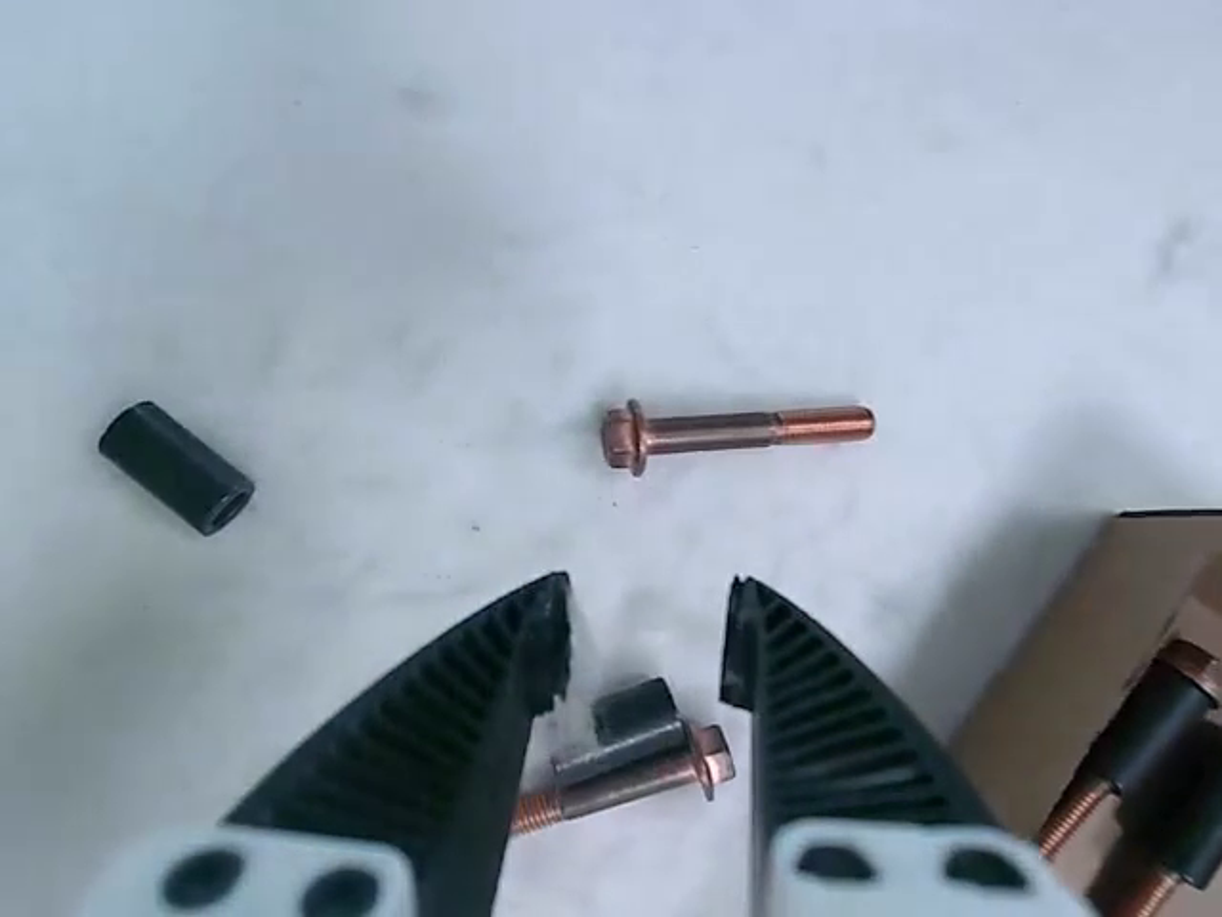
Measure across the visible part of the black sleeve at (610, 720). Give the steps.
Physical span ≈ 1.7 cm
Edges: (602, 697), (625, 764)
Apparent span = √((625 - 602)² + (764 - 697)²) = 71 px
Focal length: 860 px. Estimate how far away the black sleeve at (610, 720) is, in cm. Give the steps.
Depth = focal length · physical span / apparent span = 860 · 1.7 / 71 = 20.6 cm
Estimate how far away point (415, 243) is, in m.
0.226
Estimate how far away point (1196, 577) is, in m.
0.187
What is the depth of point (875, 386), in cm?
23.3
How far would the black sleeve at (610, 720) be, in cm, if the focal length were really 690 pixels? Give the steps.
Depth = focal length · physical span / apparent span = 690 · 1.7 / 71 = 16.5 cm
